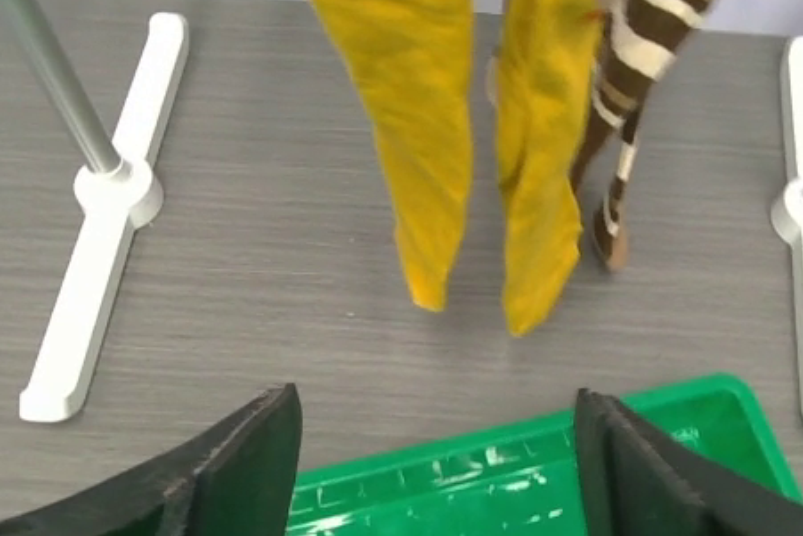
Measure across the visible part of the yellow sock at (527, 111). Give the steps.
Actual span: about 3.4 cm
Edges: (497, 108), (584, 118)
Span in the image = sqrt((584 - 497)^2 + (118 - 108)^2) = 88 px
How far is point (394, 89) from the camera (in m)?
0.260
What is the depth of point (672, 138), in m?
0.584
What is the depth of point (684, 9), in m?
0.289
